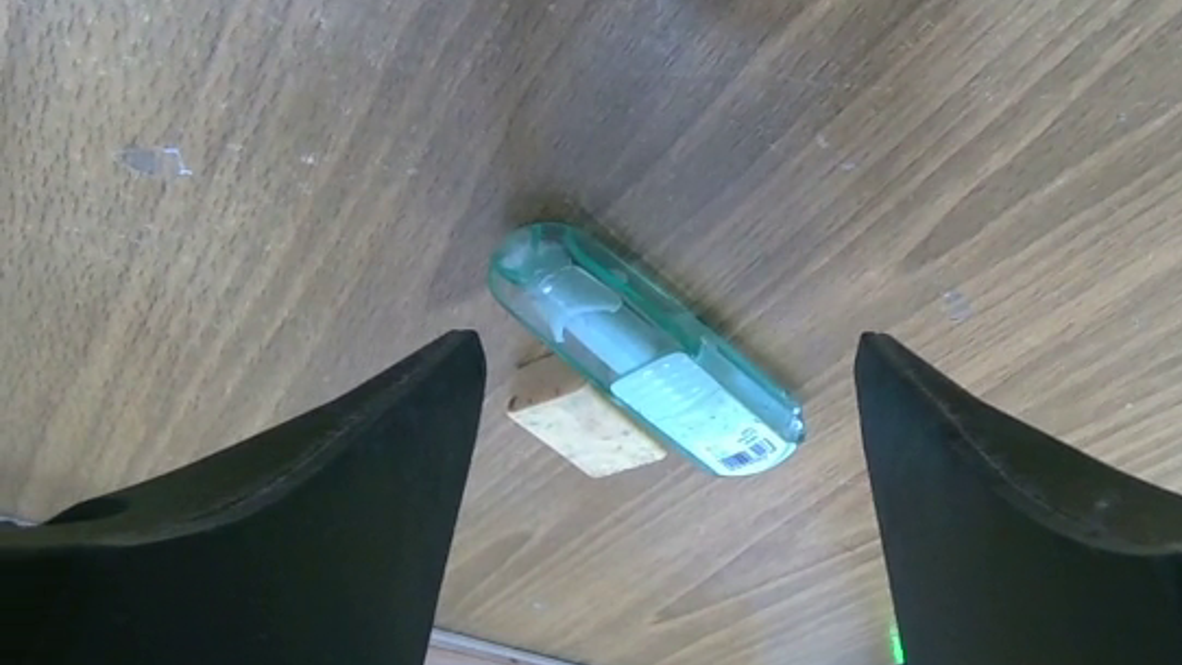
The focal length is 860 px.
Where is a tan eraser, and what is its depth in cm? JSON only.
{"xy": [555, 404], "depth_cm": 18.0}
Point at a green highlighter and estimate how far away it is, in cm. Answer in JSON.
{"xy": [622, 330], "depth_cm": 16.3}
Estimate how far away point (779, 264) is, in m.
0.168
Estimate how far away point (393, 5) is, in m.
0.126
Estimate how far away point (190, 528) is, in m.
0.066
